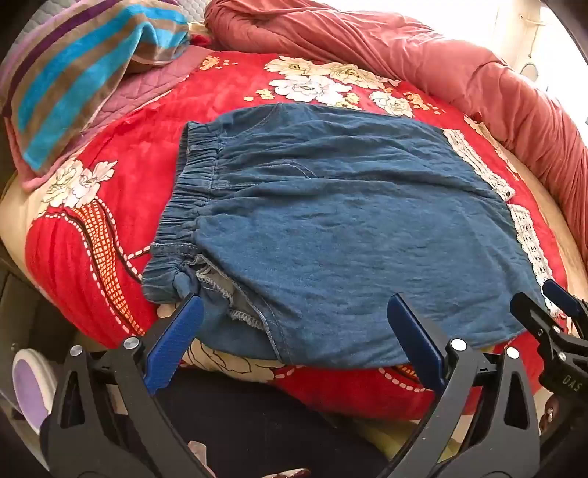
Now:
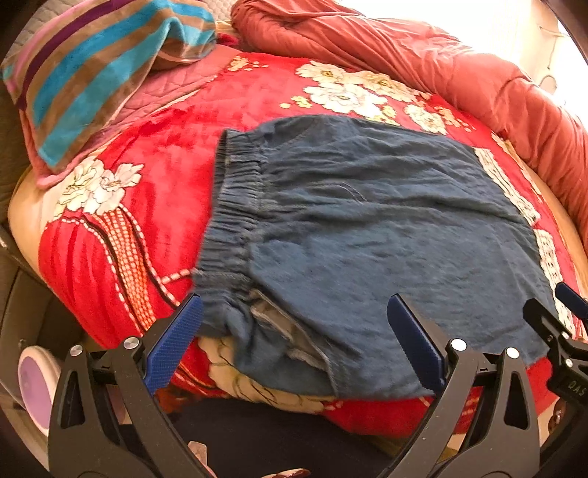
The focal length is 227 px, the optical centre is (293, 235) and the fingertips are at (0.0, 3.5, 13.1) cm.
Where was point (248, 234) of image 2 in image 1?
[198, 209]
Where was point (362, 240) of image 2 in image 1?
[309, 211]
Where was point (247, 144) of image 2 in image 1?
[207, 134]
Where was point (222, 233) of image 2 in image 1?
[177, 210]
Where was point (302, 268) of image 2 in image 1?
[245, 236]
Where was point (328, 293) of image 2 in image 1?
[268, 257]
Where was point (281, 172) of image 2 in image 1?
[235, 156]
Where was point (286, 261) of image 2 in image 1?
[231, 230]
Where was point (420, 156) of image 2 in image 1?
[380, 136]
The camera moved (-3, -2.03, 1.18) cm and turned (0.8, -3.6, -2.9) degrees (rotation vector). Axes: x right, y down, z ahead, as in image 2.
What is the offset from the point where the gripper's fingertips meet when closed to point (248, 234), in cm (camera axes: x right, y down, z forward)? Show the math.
Match in image 1: (198, 209)
Lens distortion: too large to triangulate
Depth ≈ 15.6 cm
Right of the camera = (x - centre x) × depth / focal length = (248 - 293) × 15.6 / 227 = -3.1 cm
Down from the camera = (y - centre y) × depth / focal length = (234 - 235) × 15.6 / 227 = -0.1 cm
From the fingertips = (right, down, depth) - fingertips = (-3.1, -0.1, 15.6) - (0.0, 3.5, 13.1) = (-3.1, -3.6, 2.5) cm
Is that point where the fingertips would close? no
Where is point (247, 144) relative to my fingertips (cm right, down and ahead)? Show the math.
Match in image 1: (207, 134)
Lens distortion: too large to triangulate
Depth ≈ 22.3 cm
Right of the camera ≈ -4.8 cm
Down from the camera ≈ -9.6 cm
From the fingertips = (right, down, depth) - fingertips = (-4.8, -9.6, 22.3) - (0.0, 3.5, 13.1) = (-4.8, -13.1, 9.2) cm
Is that point where the fingertips would close? no
